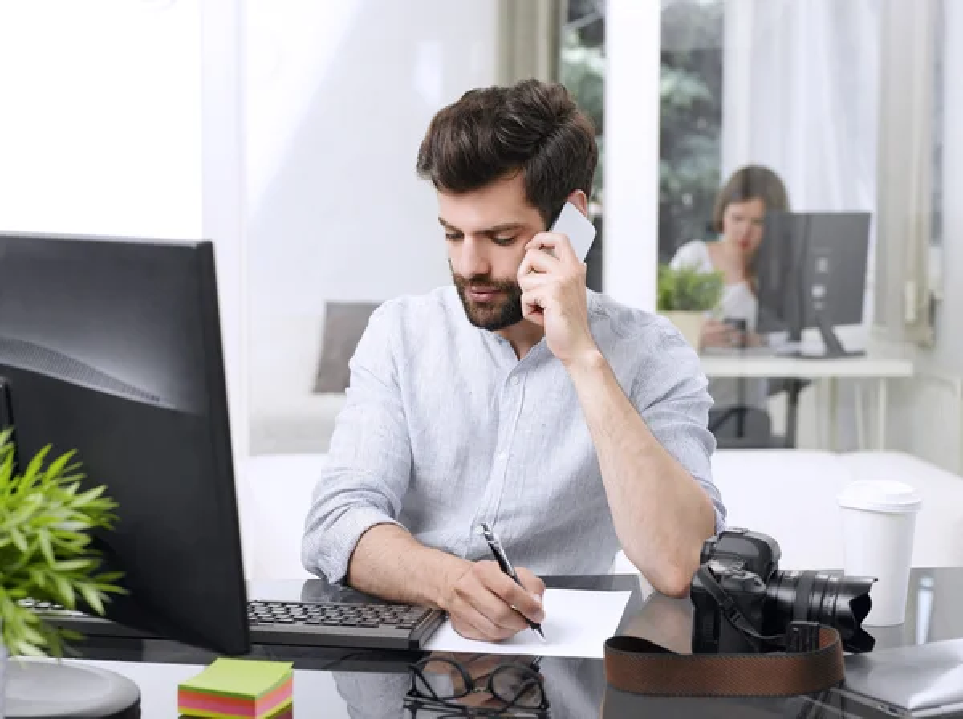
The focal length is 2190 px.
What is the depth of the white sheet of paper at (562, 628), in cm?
239.9
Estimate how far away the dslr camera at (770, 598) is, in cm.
227.6
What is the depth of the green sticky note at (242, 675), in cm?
212.3
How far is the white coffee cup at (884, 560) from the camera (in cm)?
247.5
